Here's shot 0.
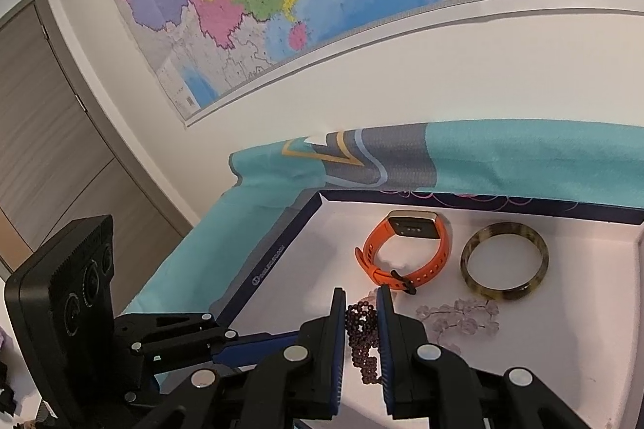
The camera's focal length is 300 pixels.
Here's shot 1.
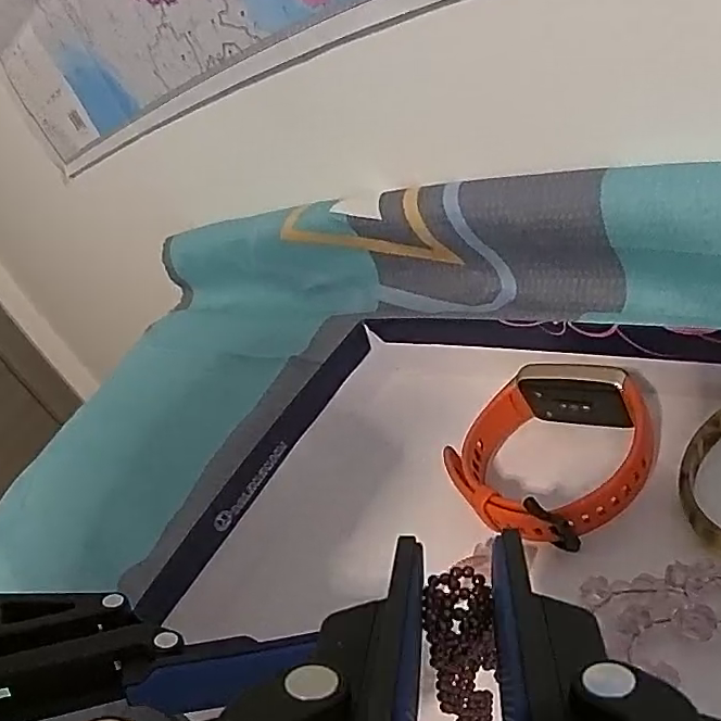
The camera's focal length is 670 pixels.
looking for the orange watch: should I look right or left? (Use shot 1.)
right
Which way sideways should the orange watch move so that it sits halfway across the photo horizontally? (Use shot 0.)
left
